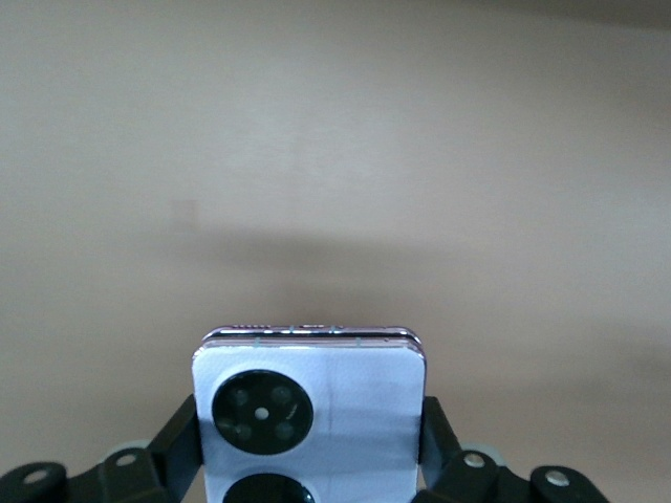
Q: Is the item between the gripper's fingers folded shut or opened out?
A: The item is folded shut.
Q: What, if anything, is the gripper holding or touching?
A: A pale lavender flip phone
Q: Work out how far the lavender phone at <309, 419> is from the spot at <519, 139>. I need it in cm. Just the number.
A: 33.9
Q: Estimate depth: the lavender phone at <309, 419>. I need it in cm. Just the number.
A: 13.0
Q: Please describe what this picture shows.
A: The picture shows a pale lavender phone with round black camera lenses held between two black gripper fingers against a plain beige surface.
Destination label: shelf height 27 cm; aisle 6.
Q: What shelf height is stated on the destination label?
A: The stated shelf height is 27 cm.
